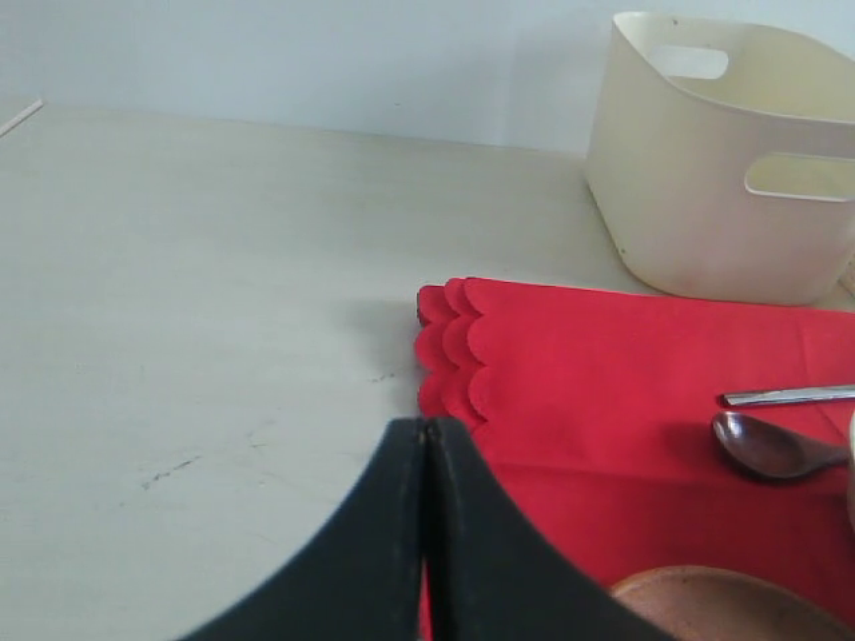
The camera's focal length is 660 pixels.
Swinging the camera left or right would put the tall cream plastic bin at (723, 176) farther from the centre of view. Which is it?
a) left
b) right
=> a) left
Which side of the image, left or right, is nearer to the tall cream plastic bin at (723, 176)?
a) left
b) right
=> b) right
